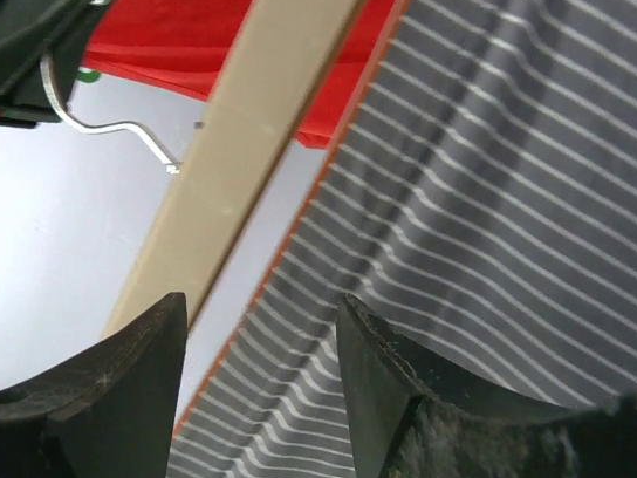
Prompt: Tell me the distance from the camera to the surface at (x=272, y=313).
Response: about 18.2 cm

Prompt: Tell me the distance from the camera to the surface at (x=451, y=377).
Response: about 8.7 cm

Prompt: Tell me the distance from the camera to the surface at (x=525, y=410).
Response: about 6.8 cm

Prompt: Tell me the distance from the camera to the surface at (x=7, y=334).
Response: about 71.7 cm

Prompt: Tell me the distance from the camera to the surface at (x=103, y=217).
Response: about 70.3 cm

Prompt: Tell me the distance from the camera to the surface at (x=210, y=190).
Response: about 16.3 cm

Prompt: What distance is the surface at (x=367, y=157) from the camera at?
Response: about 16.8 cm

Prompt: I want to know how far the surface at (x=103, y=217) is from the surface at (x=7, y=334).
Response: about 23.8 cm

